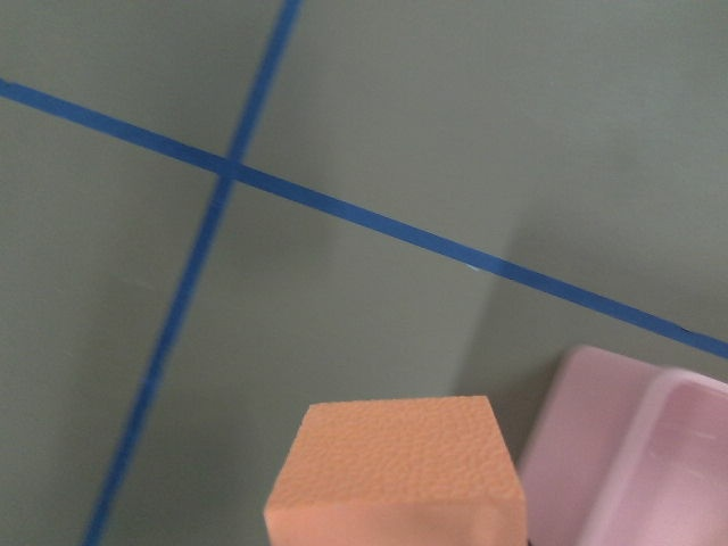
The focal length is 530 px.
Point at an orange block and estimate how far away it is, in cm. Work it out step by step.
Position in the image: (380, 472)
Opposite edges: (281, 471), (514, 471)
Apparent size = 514 - 281 = 233 px
Real size ≈ 4.6 cm
Distance = focal length × real size / apparent size = 530 × 4.6 / 233 = 10.5 cm
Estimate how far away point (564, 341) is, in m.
0.320
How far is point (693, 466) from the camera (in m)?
0.331
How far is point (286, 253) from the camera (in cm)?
30.4
